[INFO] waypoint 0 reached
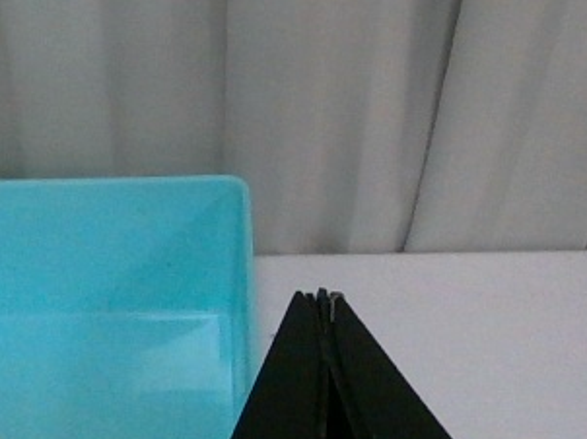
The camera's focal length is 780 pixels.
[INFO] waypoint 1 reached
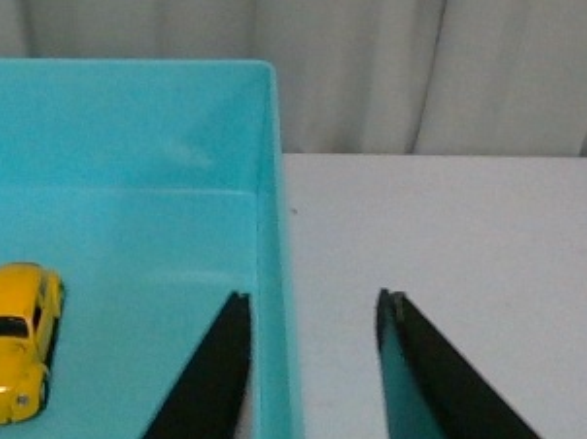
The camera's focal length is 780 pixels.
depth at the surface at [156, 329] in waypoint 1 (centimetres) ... 45
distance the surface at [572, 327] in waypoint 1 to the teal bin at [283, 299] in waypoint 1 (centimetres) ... 23
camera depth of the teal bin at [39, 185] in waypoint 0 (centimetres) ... 43
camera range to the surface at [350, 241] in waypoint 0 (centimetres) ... 56
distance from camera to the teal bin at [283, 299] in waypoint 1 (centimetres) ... 33
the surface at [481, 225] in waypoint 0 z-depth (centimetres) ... 56
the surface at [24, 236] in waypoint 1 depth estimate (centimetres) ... 51
